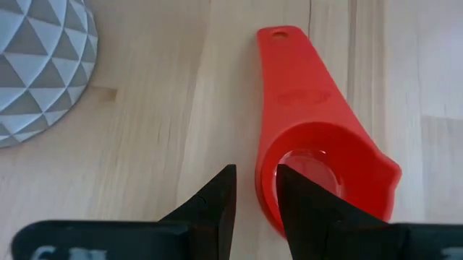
**In the approach direction, what's the distance between the fingertips and the red top cup in mm?**
23 mm

**How far to the left or right of where the gripper is pointing is the red top cup?
Options: left: 44 mm | right: 44 mm**
right: 44 mm

